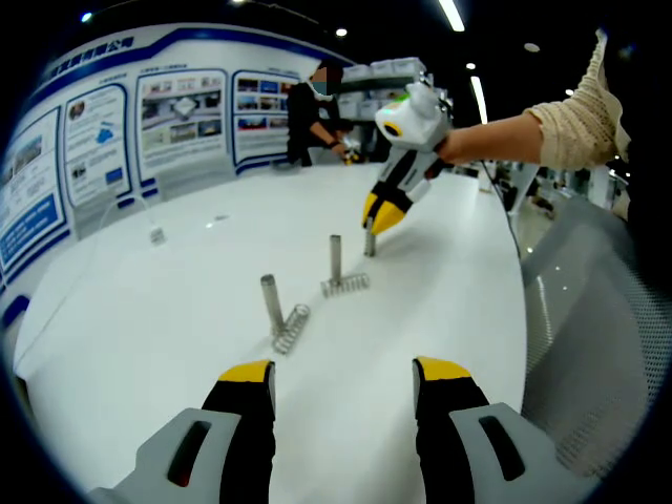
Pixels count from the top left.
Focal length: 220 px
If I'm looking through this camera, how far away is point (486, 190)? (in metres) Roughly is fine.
0.82
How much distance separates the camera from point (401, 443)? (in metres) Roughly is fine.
0.10
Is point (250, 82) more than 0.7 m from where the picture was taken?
yes
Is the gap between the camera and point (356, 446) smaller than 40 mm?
no
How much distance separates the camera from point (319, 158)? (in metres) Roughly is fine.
1.49
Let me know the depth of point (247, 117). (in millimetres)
1854
